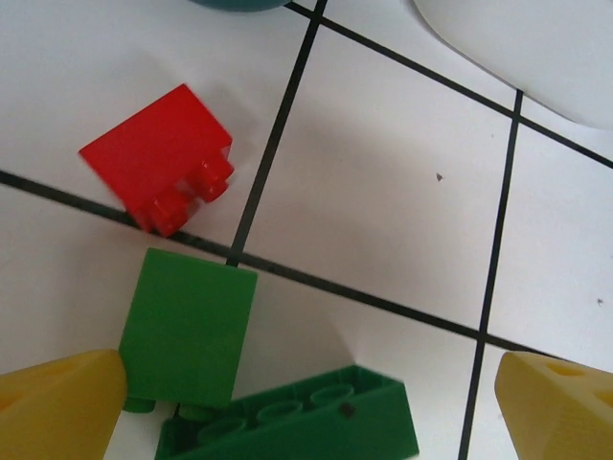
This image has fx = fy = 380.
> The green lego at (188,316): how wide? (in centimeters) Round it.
3 centimeters.
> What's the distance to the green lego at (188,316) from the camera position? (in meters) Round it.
0.10 meters.
